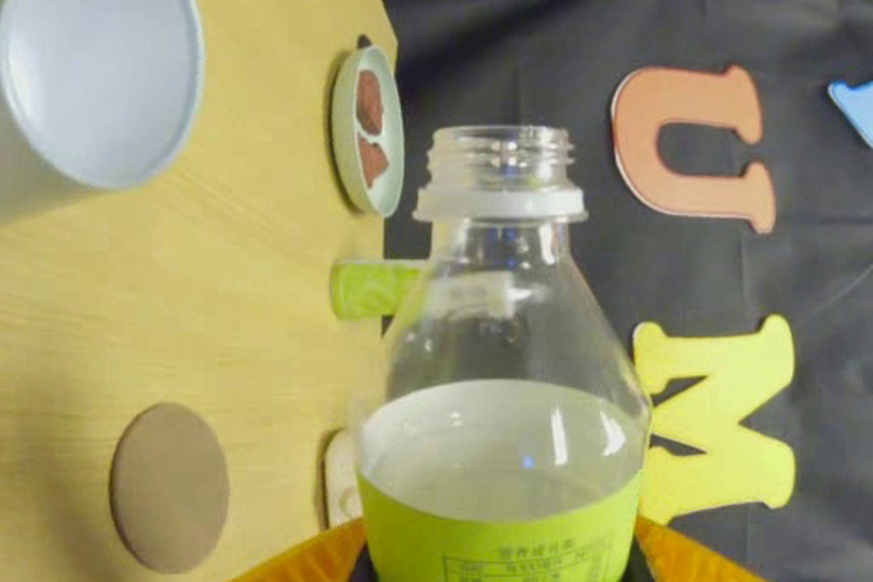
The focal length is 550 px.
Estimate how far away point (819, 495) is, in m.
0.729
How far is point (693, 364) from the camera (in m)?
0.755
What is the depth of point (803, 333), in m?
0.768
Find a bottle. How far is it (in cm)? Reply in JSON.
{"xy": [502, 434], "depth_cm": 10.0}
